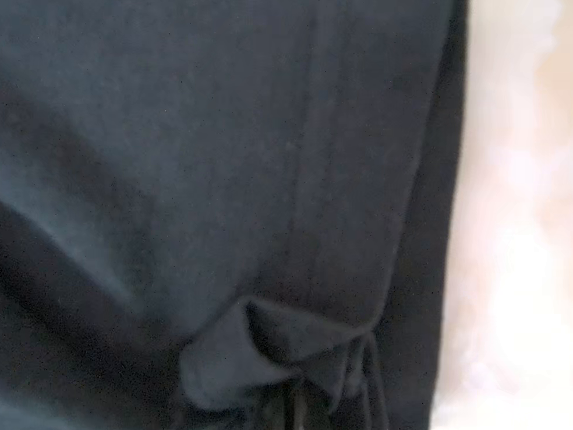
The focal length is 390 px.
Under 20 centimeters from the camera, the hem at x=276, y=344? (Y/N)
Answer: Y
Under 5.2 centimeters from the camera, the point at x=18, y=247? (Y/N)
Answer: N
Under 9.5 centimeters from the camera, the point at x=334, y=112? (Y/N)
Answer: Y
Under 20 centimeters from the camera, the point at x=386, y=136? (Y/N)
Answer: Y
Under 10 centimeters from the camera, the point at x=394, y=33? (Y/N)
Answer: Y
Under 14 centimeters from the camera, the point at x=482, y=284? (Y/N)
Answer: Y
